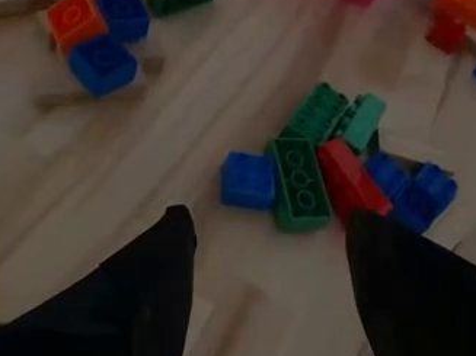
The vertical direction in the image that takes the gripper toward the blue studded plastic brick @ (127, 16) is up.
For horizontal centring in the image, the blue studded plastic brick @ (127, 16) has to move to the right.
